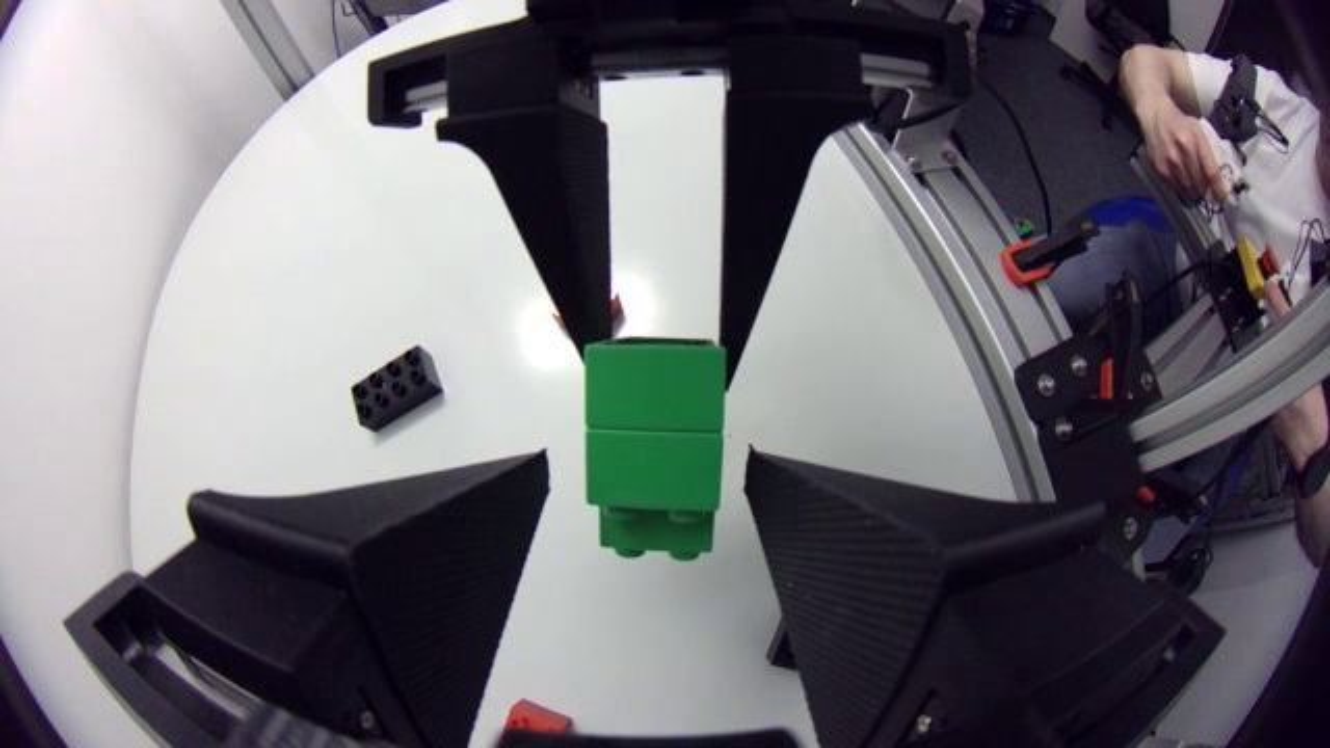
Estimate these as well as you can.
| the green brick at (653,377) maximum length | 3cm. |
